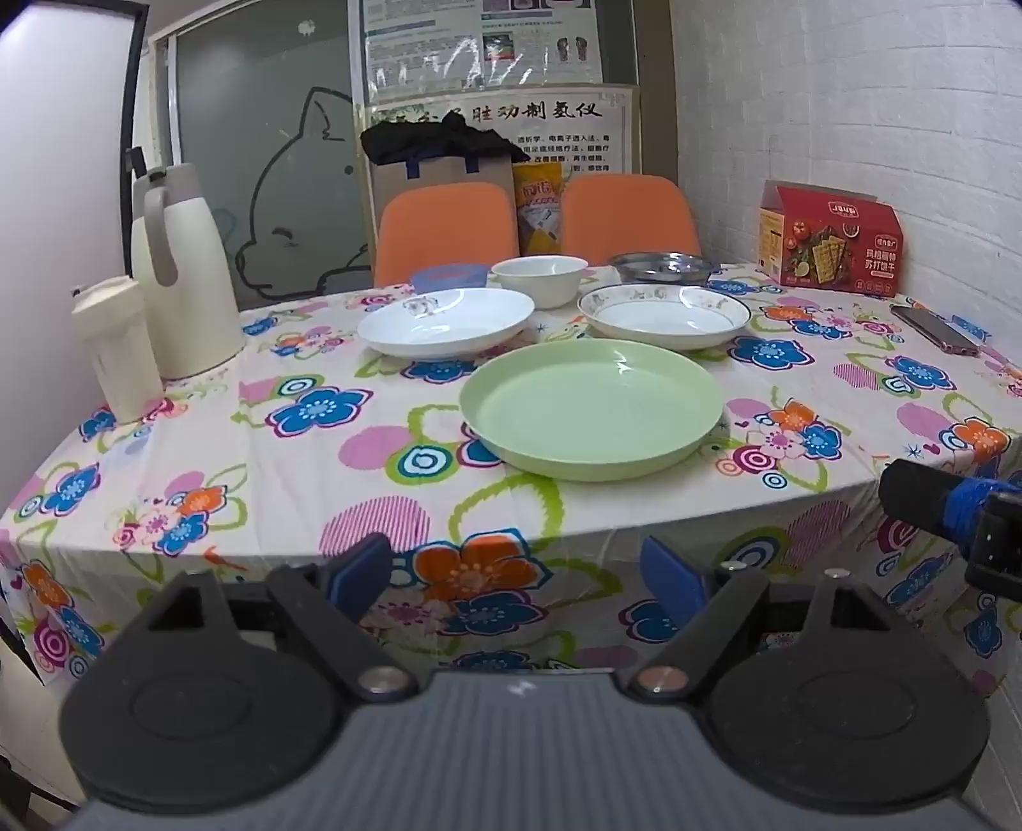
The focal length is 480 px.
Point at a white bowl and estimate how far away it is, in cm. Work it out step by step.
Location: (551, 278)
Endpoints: (500, 282), (580, 282)
Apparent span = 580 - 500 = 80 px
Physical span ~ 9.2 cm
Depth = focal length * physical span / apparent span = 480 * 9.2 / 80 = 55.2 cm
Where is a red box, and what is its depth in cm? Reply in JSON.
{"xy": [821, 238], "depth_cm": 58.4}
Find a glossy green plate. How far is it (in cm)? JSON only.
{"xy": [576, 411], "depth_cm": 34.0}
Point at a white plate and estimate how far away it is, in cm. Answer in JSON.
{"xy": [679, 318], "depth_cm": 49.2}
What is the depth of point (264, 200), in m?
1.441
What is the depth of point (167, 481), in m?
0.287
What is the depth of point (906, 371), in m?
0.370
